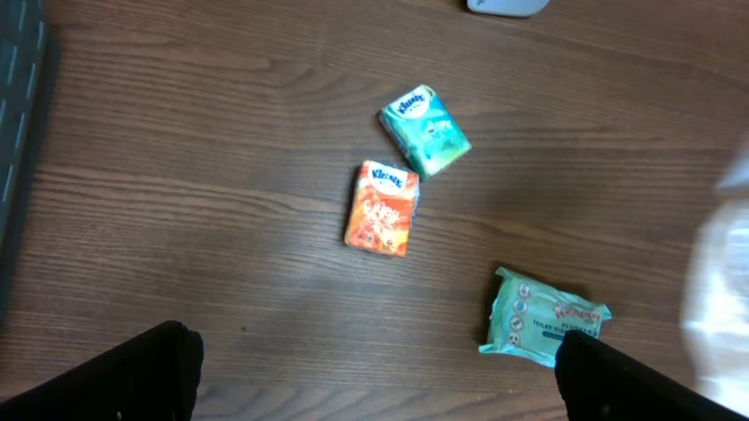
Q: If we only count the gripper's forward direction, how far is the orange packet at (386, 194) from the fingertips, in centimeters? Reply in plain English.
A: Around 22.2 cm to go.
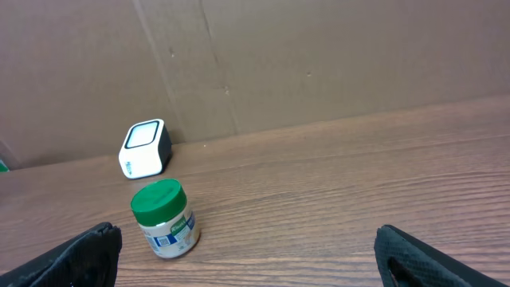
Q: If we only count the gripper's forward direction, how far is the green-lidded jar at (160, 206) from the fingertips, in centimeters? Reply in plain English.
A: Around 17.1 cm to go.
